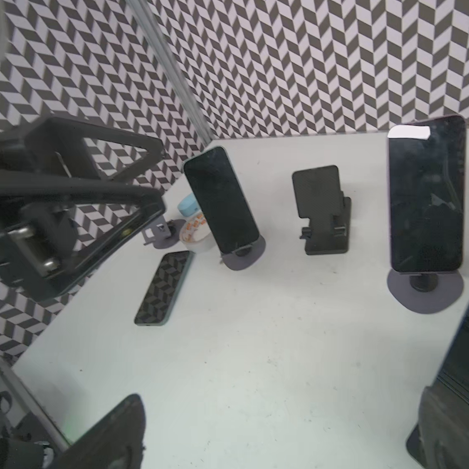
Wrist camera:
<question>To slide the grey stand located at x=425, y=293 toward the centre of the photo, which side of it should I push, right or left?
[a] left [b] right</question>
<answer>[b]</answer>
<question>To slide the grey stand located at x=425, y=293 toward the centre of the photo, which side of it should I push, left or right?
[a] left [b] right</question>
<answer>[b]</answer>
